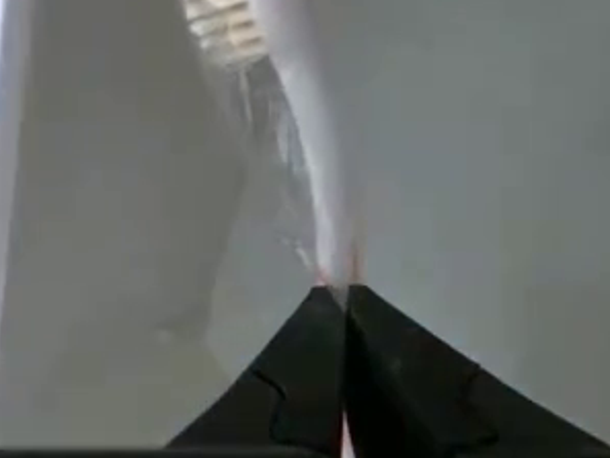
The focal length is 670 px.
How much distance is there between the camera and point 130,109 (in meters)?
0.153

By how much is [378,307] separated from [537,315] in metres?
0.086

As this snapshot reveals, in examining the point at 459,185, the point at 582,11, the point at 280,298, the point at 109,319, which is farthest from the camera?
the point at 280,298

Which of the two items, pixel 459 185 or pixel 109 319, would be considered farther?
pixel 109 319

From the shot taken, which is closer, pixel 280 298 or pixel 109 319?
pixel 109 319

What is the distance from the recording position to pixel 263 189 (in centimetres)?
21.1

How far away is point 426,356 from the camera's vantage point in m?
0.079

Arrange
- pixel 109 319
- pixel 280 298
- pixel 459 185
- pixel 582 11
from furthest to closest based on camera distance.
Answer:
pixel 280 298 > pixel 109 319 > pixel 459 185 > pixel 582 11

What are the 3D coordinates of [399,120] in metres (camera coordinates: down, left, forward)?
(-0.029, -0.025, 0.177)

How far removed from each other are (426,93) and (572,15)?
39 millimetres

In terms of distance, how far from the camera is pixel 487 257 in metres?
0.173

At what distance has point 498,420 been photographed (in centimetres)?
6.5

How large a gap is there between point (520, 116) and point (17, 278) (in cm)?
12.5

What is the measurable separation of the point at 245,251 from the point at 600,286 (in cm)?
11.0

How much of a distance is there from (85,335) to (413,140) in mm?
107

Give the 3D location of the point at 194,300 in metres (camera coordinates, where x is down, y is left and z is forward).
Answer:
(0.024, 0.038, 0.229)

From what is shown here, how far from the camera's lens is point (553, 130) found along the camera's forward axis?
154mm

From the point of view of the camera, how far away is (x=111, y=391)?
0.205m

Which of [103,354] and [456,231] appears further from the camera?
[103,354]

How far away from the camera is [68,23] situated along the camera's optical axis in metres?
0.126

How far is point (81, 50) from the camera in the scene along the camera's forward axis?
0.132m

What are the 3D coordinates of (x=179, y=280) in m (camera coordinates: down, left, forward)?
(0.016, 0.040, 0.214)

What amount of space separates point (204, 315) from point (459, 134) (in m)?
0.115
